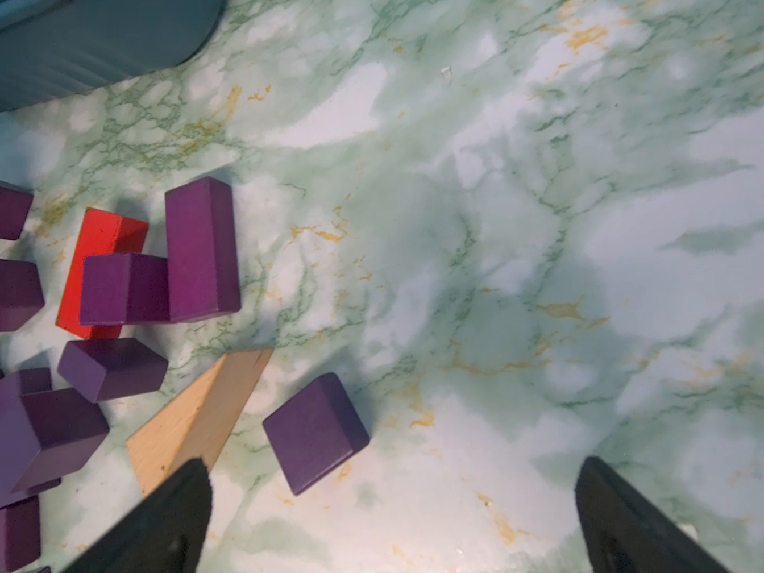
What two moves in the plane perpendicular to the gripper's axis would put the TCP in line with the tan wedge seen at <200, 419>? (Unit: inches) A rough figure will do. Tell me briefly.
You'd move 3 inches left and 1 inch down.
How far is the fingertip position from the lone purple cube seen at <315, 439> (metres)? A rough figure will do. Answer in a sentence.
The distance separating the lone purple cube seen at <315, 439> from the fingertips is 0.05 metres.
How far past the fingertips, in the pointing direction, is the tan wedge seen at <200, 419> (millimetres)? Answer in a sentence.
The gripper's remaining advance to be level with the tan wedge seen at <200, 419> is 42 millimetres.
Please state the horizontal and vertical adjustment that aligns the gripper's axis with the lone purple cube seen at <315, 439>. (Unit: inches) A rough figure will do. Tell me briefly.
Shift 1 inch left and 1 inch down.
